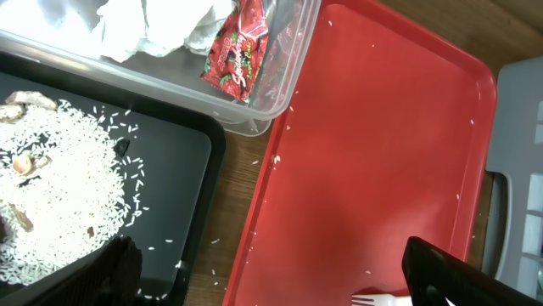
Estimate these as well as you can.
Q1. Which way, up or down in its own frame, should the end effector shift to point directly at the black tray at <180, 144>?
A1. down

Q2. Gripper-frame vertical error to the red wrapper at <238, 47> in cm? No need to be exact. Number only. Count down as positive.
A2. -5

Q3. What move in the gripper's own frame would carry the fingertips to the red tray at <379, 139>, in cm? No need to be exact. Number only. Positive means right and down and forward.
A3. [+13, +6, +24]

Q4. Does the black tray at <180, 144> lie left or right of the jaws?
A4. left

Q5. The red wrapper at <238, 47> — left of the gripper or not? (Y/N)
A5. Y

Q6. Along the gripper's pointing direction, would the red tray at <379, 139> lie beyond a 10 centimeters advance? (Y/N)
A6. Y

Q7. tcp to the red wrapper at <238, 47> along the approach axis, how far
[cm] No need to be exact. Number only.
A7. 22

